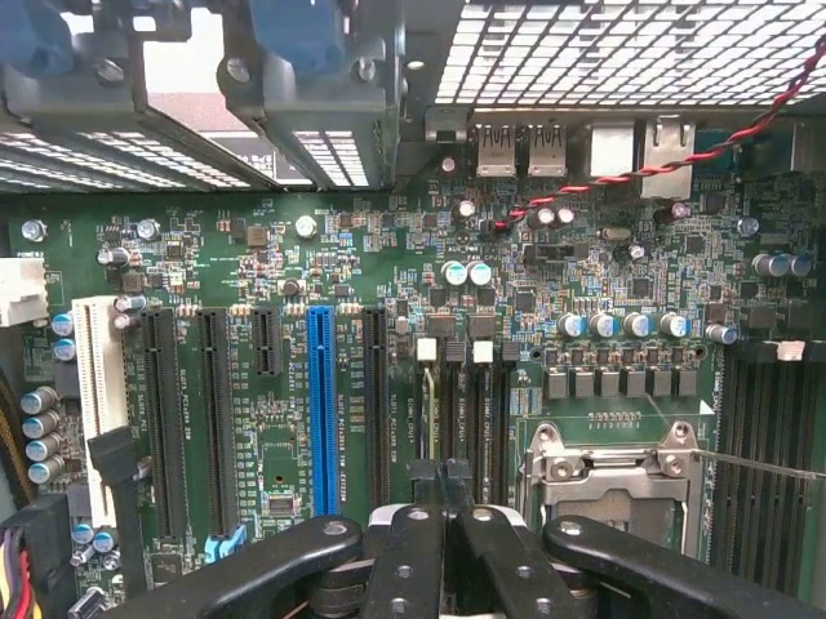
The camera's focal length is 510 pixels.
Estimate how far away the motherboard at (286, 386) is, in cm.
19.9
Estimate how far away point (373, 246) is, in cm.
19.4
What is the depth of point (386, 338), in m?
0.197
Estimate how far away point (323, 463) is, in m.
0.198
